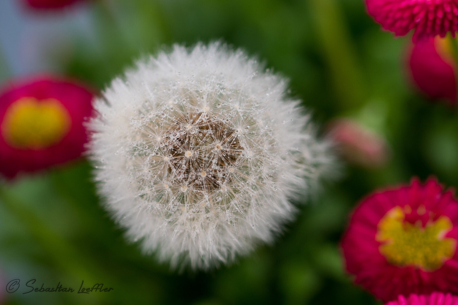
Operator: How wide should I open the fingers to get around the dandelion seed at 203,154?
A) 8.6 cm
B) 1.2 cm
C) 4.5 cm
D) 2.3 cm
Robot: C)
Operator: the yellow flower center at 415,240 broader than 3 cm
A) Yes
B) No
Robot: B)
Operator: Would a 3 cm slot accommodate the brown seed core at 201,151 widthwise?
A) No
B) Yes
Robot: B)
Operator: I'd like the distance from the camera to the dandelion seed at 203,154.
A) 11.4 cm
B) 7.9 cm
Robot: A)
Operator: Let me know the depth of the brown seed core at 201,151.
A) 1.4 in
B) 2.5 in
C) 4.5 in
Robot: C)
